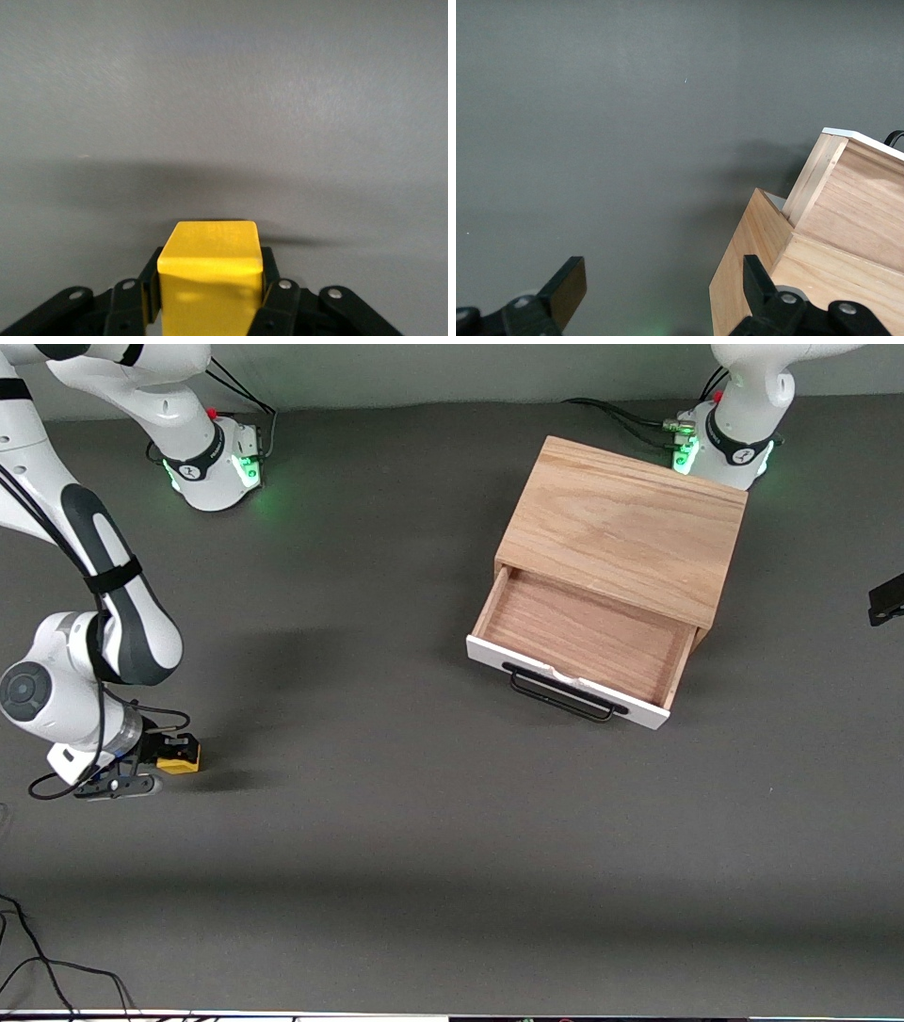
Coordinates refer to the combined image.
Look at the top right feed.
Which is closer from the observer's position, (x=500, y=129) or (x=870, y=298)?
(x=870, y=298)

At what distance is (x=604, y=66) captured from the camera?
0.505 m

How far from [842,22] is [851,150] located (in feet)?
0.813

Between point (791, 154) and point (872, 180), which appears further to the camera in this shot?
point (791, 154)

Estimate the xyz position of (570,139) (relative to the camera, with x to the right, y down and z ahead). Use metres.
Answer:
(-0.224, -0.064, 0.543)

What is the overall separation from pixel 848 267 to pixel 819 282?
43 millimetres

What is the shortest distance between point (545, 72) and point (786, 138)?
48.1 centimetres

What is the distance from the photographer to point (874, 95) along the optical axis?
50.3 centimetres

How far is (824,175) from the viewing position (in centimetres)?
36.7

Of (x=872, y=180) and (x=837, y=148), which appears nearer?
(x=837, y=148)

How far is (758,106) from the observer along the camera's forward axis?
0.515 metres

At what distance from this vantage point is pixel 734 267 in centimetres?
51.0

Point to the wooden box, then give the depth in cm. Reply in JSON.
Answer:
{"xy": [795, 270], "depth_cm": 36.4}

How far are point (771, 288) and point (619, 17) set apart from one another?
1.683 ft

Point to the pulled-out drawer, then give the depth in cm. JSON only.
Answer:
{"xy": [855, 210], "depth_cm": 42.7}

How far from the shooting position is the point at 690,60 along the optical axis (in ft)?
1.633

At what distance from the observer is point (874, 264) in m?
0.361

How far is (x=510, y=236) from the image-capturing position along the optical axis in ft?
1.985

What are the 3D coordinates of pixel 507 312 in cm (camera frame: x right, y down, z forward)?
(-6.5, 5.3, 10.0)
